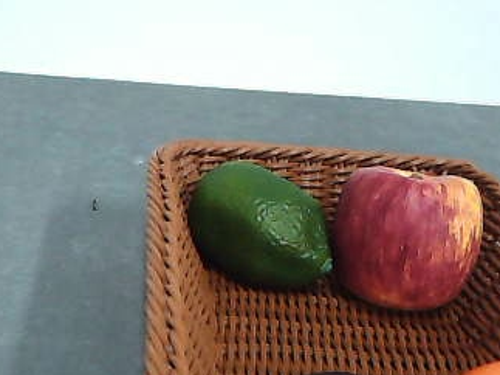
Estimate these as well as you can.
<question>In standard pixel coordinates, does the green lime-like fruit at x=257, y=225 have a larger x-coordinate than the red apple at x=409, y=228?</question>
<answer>no</answer>
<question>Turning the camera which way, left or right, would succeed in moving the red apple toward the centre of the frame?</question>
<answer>right</answer>
